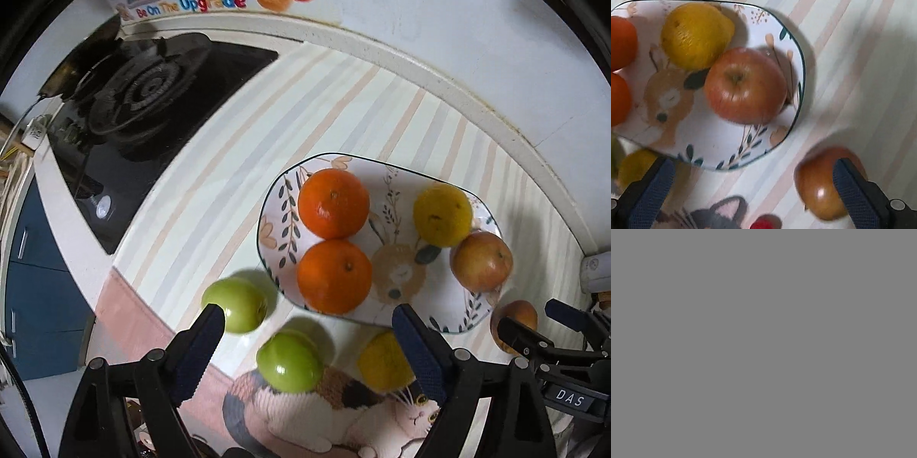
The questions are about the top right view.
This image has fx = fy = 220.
> I'd like to know the width of the red apple located at (x=745, y=85). In cm, please. Format: JSON
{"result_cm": 6.1}
> What's the range from the camera to the patterned plate located at (x=719, y=150) in cm? Format: JSON
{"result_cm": 19.7}
